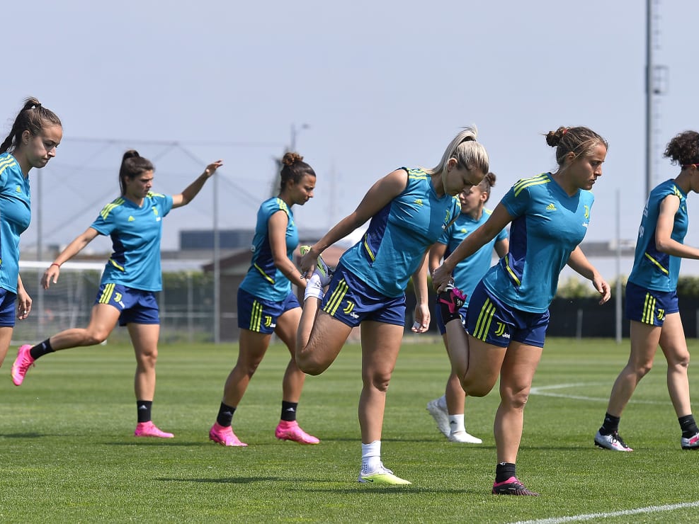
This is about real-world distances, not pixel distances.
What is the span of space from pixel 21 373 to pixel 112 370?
24339mm

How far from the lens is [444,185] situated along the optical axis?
12.9 metres

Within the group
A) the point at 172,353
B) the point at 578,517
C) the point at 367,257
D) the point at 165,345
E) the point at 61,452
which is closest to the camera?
the point at 578,517

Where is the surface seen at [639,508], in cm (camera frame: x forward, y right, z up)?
(1112, 134, -114)

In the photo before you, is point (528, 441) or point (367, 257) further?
point (528, 441)

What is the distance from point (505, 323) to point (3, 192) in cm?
275

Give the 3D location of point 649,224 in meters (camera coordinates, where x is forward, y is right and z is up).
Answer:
(17.15, 2.14, 0.26)

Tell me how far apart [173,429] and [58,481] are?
24.4 ft

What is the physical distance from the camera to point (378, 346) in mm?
13274

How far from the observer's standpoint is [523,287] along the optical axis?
1221 cm

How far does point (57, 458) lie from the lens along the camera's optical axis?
15789 millimetres

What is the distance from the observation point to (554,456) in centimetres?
1619

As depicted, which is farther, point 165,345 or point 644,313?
point 165,345

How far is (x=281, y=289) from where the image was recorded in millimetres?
18529

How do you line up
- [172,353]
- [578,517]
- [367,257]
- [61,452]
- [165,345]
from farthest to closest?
[165,345]
[172,353]
[61,452]
[367,257]
[578,517]

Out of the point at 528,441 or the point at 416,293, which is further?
the point at 528,441

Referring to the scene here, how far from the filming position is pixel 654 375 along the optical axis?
40085 millimetres

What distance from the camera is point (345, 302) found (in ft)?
43.0

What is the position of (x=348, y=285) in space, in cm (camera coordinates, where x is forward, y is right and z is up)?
(1316, -1, -13)

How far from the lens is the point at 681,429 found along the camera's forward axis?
1859cm

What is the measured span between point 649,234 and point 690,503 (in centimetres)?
588

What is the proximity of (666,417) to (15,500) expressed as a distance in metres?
12.1

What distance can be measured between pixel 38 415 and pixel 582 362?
31421 mm
